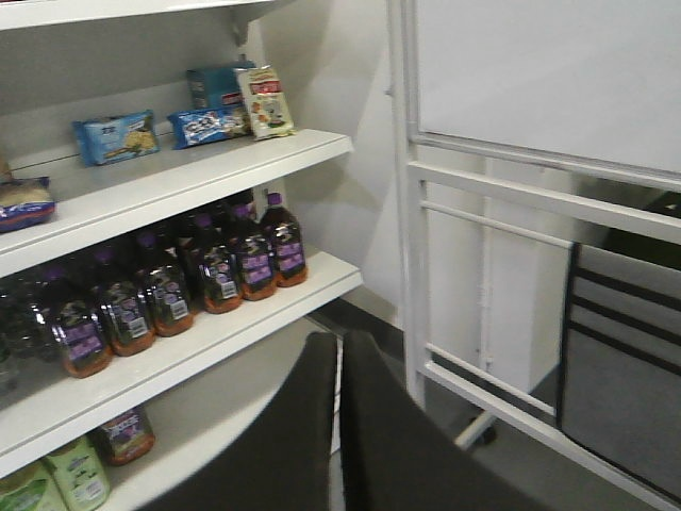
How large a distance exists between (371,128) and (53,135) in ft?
2.253

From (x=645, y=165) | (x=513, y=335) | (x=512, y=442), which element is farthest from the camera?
(x=512, y=442)

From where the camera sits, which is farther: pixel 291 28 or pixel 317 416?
pixel 291 28

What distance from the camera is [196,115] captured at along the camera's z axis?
3.627 feet

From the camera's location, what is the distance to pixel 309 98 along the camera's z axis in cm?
140.4

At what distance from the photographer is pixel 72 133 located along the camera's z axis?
1057 millimetres

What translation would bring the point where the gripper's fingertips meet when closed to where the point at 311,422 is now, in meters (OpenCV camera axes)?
(-0.004, -0.003, -0.041)

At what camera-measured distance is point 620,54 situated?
0.505 metres

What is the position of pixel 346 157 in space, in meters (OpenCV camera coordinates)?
(0.021, -0.220, 1.388)

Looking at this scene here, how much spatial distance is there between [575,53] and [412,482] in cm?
57.0

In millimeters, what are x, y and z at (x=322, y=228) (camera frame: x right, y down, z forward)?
(-47, -35, 1588)

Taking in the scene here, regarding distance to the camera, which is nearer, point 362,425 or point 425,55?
point 362,425

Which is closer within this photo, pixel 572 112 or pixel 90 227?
pixel 572 112

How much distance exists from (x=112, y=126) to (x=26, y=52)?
0.622 ft

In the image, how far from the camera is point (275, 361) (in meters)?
1.333

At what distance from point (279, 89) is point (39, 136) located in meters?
0.475

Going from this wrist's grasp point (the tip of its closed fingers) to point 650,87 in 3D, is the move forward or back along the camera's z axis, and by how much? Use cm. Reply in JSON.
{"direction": "forward", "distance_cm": 37.6}

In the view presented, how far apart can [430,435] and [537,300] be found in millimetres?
1112

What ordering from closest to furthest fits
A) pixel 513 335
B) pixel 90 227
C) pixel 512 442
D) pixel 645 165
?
pixel 645 165 → pixel 90 227 → pixel 513 335 → pixel 512 442

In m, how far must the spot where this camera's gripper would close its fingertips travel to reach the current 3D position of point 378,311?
1.445

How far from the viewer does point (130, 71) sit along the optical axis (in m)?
1.098

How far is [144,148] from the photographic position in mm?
1080

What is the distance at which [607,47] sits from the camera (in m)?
0.512

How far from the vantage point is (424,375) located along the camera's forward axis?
3.102 feet

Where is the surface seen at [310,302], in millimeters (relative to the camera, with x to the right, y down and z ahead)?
(-59, 132, 1105)

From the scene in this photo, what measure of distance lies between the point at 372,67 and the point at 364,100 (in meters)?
0.085

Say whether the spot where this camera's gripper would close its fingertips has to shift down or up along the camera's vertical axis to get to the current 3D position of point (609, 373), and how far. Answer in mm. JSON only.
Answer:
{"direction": "down", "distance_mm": 130}
